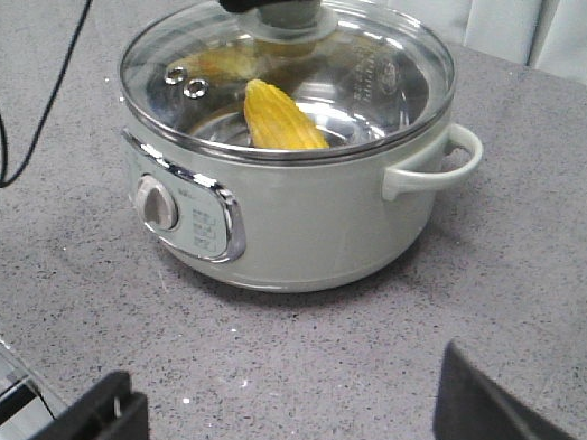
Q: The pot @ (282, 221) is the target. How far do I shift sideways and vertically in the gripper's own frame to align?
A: 0.1cm to the left; 3.0cm down
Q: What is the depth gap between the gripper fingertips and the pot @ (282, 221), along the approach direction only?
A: approximately 23.4cm
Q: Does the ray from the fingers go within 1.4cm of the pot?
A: no
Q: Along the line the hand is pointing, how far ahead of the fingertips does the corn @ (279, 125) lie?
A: approximately 33.7cm
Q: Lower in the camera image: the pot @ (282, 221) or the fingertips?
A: the fingertips
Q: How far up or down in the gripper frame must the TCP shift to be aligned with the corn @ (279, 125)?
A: 1.5cm up
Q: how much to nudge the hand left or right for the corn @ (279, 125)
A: 0.4cm to the left
